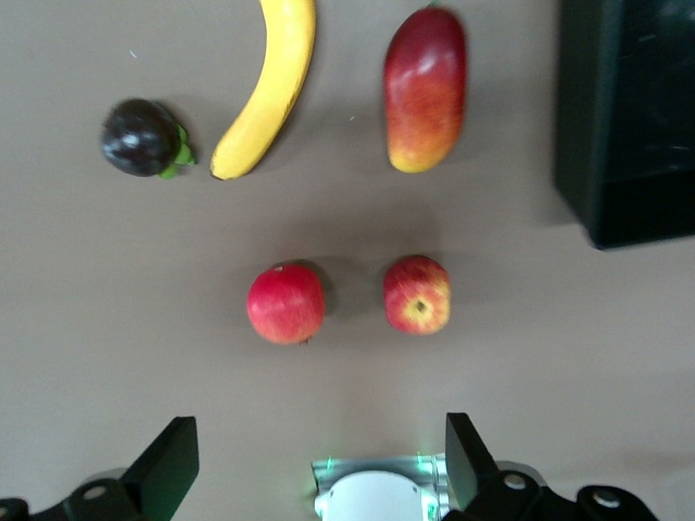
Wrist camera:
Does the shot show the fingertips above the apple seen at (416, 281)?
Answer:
No.
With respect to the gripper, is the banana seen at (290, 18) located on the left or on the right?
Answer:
Left for the banana seen at (290, 18).
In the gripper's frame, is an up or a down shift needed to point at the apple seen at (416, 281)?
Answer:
Shift up.
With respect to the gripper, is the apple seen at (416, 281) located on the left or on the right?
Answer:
Right for the apple seen at (416, 281).
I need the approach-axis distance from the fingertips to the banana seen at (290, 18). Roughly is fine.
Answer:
I'd say 16 cm.
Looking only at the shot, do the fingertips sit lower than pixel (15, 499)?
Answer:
No.
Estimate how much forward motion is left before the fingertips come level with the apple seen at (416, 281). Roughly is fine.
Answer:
Looks like 23 cm.
